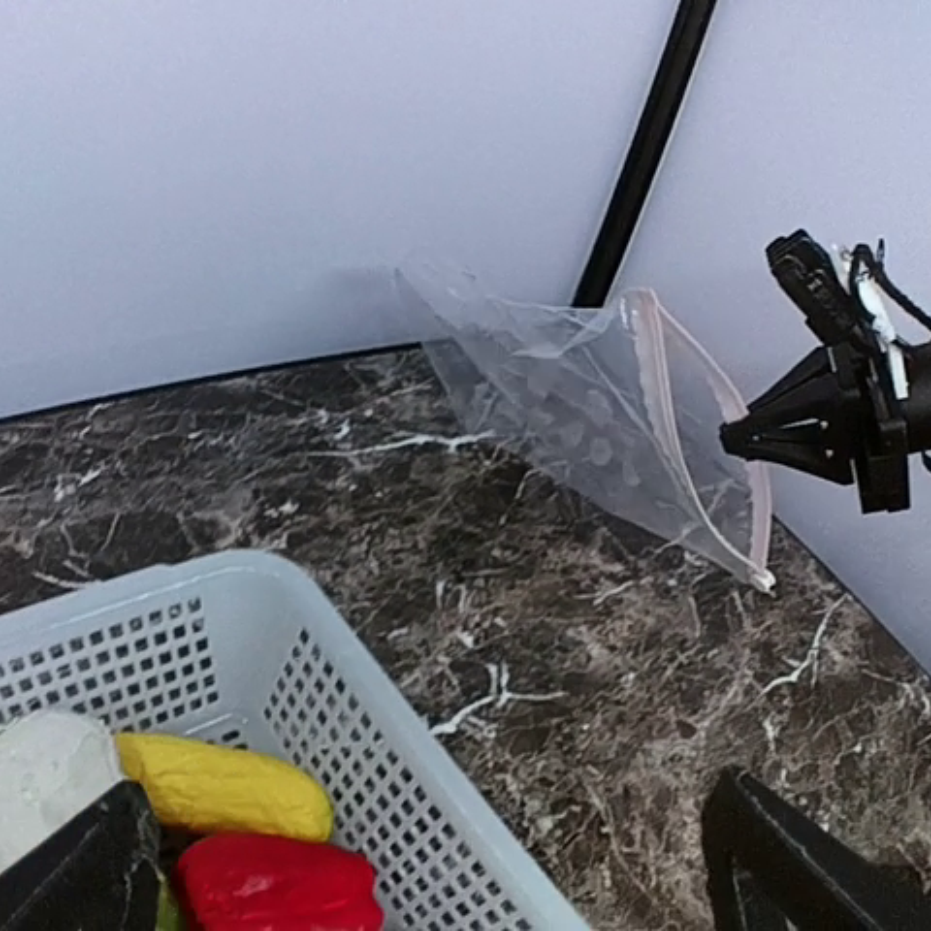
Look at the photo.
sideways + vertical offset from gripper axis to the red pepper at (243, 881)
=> left by 74 mm; down by 161 mm
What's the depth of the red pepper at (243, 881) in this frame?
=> approx. 230 mm
